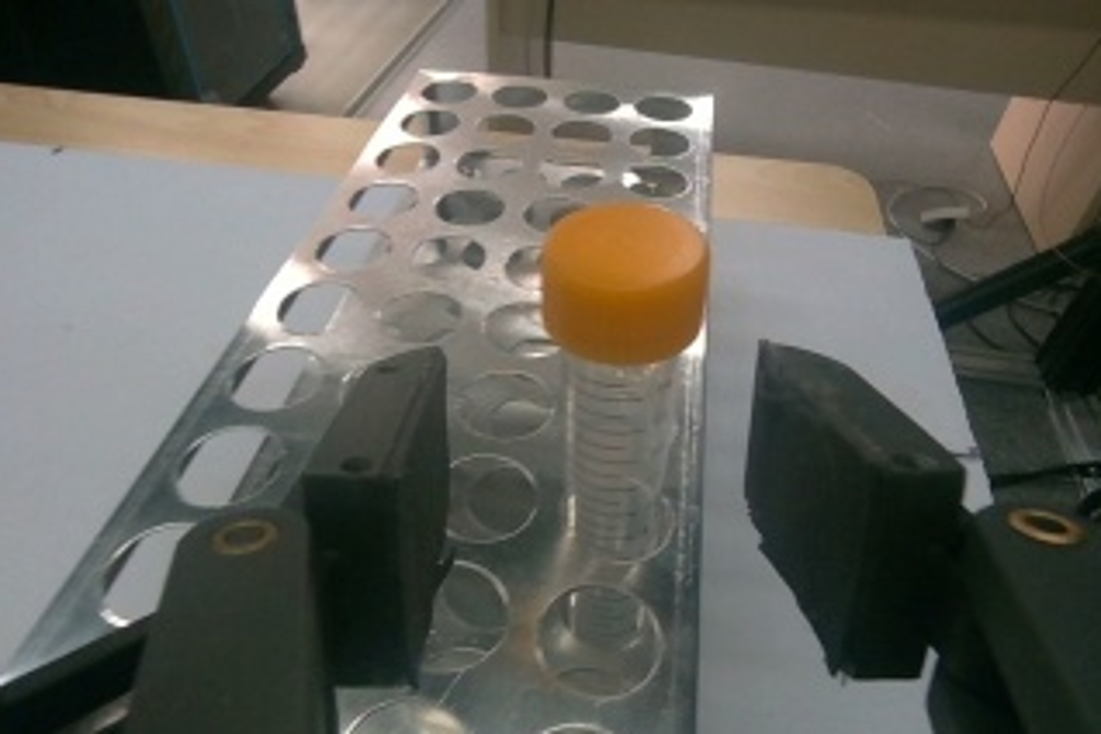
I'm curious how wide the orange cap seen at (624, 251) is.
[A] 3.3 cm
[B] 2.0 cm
[B]
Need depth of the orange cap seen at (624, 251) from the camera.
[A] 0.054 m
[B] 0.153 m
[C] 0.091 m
[C]
